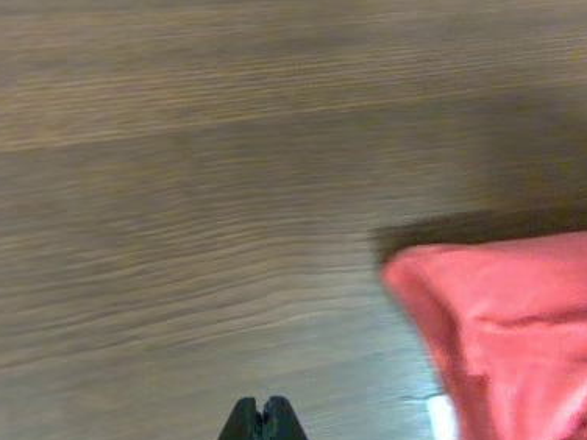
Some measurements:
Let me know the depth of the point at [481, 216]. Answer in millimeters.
~304 mm

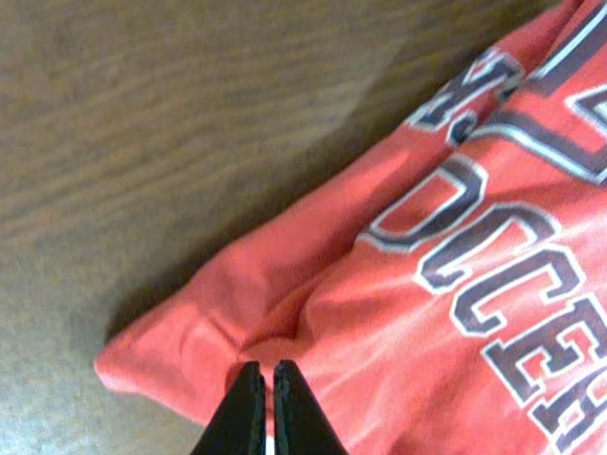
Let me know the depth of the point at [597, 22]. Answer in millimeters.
~173 mm

